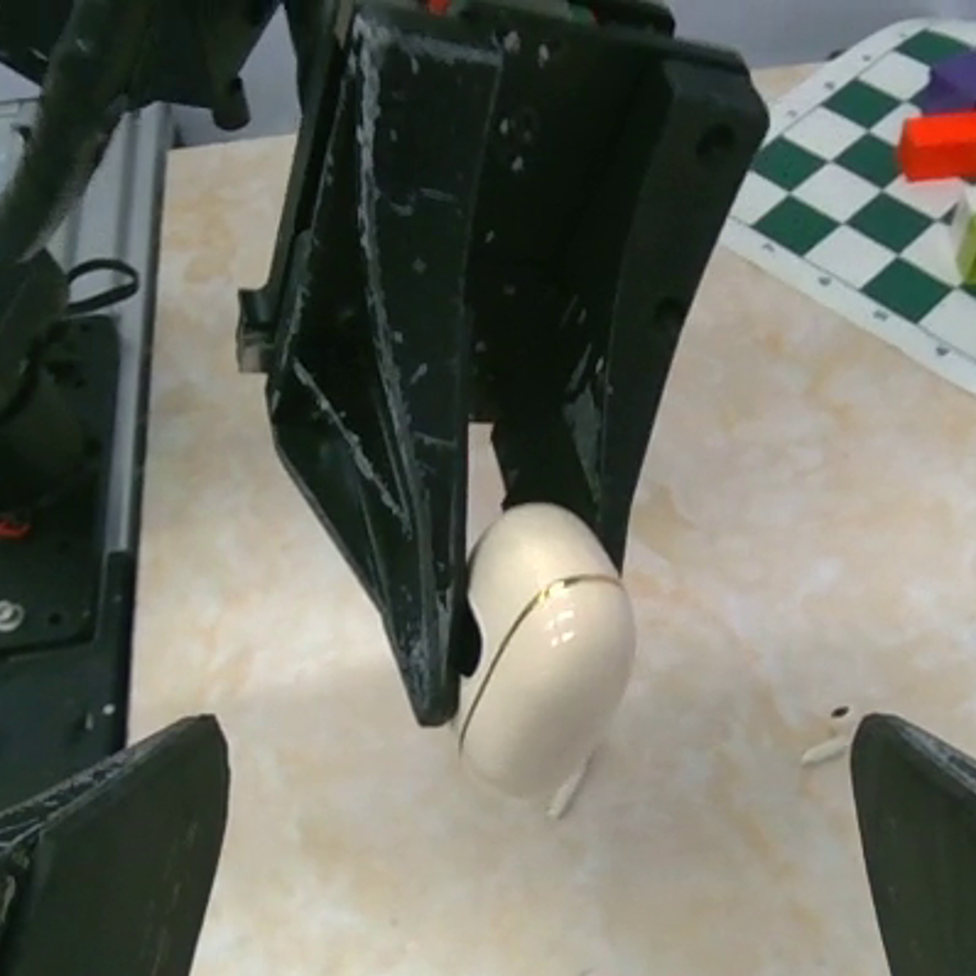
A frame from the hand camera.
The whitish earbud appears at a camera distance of 18 cm.
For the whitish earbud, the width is 3 cm.
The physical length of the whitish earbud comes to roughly 5 cm.
